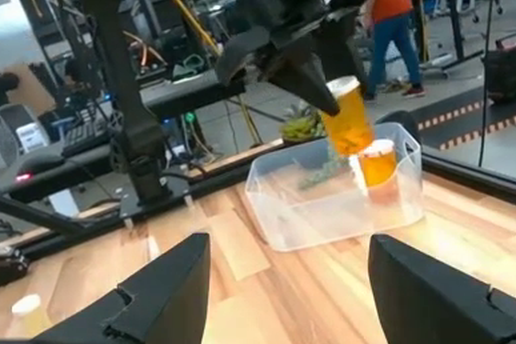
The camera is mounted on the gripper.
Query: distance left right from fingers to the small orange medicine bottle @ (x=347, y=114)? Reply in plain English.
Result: The off-center distance of the small orange medicine bottle @ (x=347, y=114) from the gripper centerline is 7.7 centimeters right.
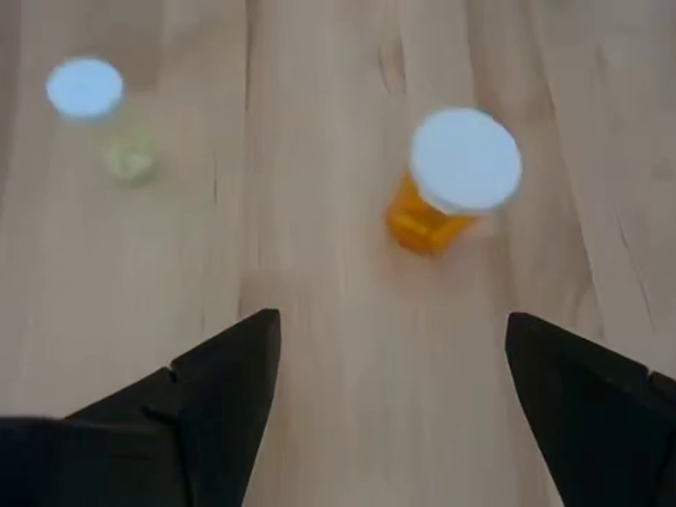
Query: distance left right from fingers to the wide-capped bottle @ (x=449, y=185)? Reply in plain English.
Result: The off-center distance of the wide-capped bottle @ (x=449, y=185) from the gripper centerline is 2.3 centimeters right.
